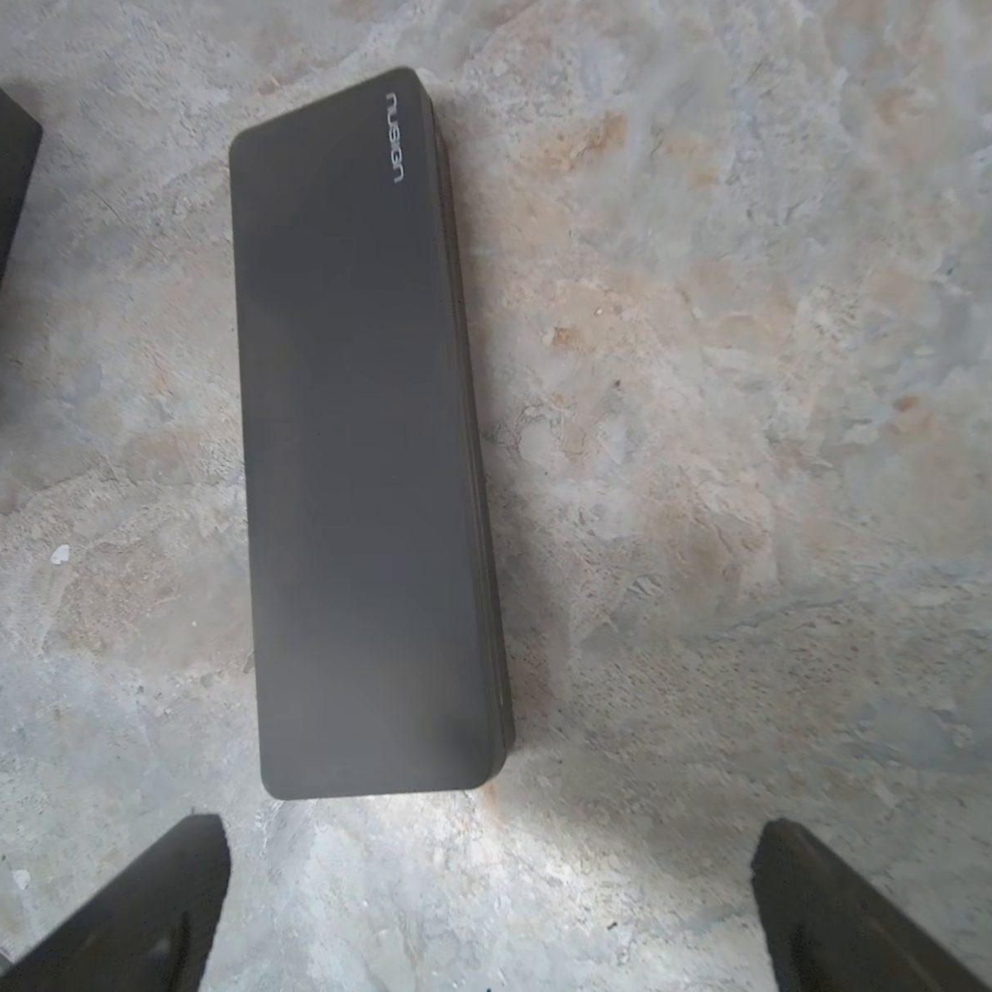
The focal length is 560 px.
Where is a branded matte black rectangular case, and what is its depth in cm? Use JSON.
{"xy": [376, 608], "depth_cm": 15.9}
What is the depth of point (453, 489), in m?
0.156
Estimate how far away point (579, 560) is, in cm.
16.7
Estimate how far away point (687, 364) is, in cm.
16.6
